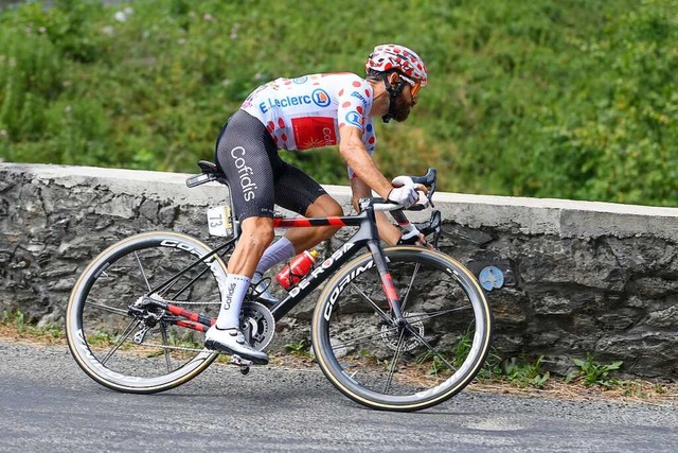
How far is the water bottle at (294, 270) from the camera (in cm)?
1020.3
